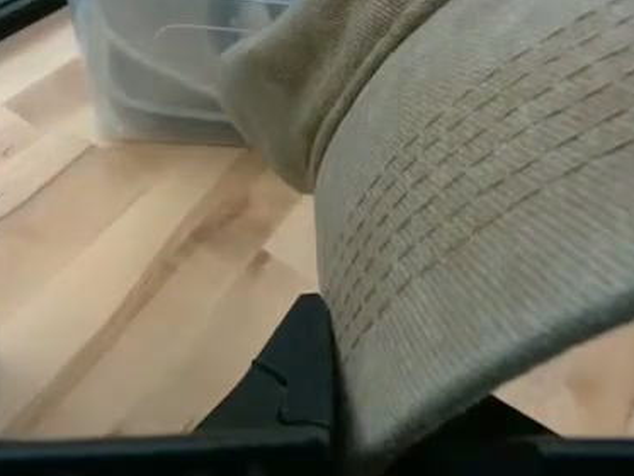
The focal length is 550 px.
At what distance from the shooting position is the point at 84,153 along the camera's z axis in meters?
0.38

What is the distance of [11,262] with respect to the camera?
0.32m

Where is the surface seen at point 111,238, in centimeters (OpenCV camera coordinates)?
(-13.3, 0.1, 35.0)

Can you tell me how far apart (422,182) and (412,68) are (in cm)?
2.3

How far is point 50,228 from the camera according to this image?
1.126 ft

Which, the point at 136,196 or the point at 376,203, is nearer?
the point at 376,203

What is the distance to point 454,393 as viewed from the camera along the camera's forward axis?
67 millimetres

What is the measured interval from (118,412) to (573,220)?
11.12 inches

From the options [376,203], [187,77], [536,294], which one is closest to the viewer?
[536,294]

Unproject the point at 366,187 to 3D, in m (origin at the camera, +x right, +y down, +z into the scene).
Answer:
(0.008, -0.008, 0.093)

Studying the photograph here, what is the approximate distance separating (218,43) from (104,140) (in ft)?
0.41

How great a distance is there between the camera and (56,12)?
0.46m

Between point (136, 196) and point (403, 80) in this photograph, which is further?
point (136, 196)

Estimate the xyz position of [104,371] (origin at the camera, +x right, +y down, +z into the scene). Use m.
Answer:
(-0.119, 0.074, 0.303)

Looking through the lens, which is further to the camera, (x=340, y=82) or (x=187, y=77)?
(x=187, y=77)

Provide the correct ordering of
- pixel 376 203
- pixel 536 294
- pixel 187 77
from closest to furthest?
pixel 536 294 < pixel 376 203 < pixel 187 77

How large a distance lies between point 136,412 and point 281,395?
0.845 ft

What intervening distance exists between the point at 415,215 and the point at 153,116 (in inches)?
13.27

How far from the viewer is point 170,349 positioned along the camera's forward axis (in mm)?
319

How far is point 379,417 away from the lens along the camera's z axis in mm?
72

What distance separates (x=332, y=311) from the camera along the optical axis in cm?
9.4

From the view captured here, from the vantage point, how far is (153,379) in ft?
1.01
